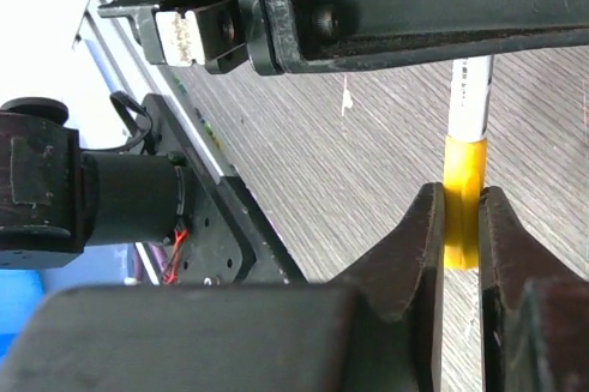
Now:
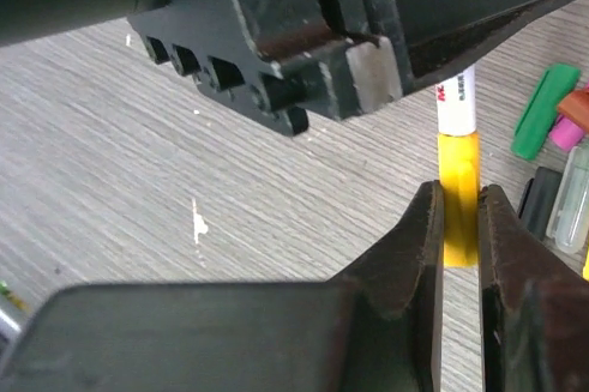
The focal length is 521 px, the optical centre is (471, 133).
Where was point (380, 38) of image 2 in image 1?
moved
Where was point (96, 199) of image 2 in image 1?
hidden
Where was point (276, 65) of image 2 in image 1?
moved
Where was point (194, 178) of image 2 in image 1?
hidden
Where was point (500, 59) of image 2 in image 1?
out of view
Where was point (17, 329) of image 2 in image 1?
[210, 161]
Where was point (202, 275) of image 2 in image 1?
[341, 144]
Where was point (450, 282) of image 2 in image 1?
[558, 196]
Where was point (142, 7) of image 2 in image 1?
moved
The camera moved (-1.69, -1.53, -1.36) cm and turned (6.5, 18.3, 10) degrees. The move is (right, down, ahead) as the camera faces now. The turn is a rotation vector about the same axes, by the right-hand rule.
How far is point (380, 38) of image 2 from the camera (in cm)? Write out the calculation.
In image 1: it moved, so can't triangulate
Depth ≈ 7.6 cm
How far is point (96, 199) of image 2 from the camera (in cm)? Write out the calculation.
In image 1: hidden, so can't triangulate
Depth ≈ 29.5 cm
